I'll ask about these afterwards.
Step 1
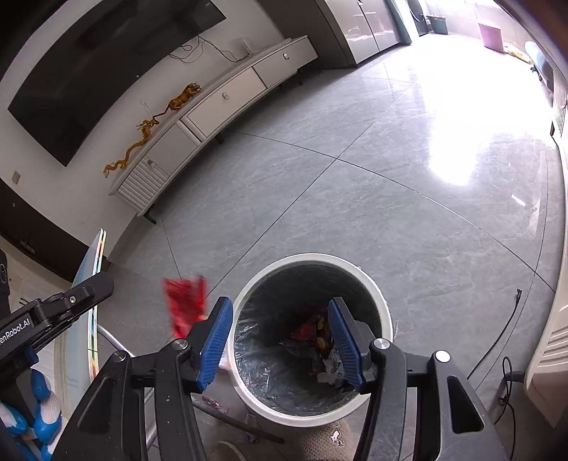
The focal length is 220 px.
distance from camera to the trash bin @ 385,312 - 234 millimetres
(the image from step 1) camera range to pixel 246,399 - 251 millimetres
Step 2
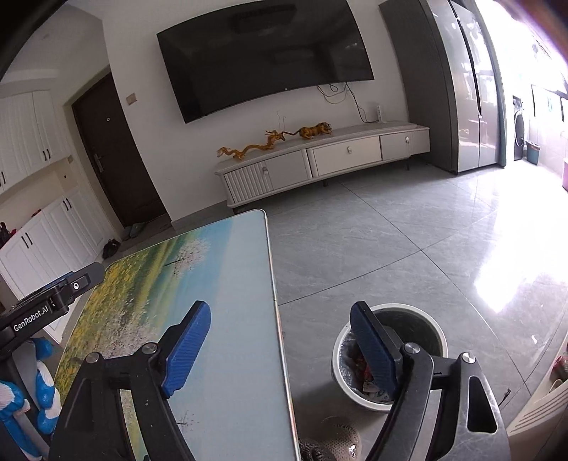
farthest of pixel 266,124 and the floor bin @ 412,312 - pixel 266,124
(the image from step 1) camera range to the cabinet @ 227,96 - 1143 millimetres
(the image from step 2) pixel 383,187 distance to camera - 1444 millimetres
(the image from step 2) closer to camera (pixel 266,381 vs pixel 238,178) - pixel 266,381
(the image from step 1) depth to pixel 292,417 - 212 millimetres
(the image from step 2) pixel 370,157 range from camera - 1488 millimetres
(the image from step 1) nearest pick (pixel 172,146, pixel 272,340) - pixel 272,340
